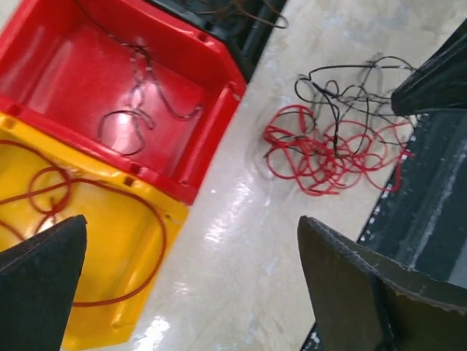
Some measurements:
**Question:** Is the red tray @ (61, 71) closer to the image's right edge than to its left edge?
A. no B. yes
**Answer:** A.

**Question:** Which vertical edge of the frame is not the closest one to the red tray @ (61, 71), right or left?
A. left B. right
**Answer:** B.

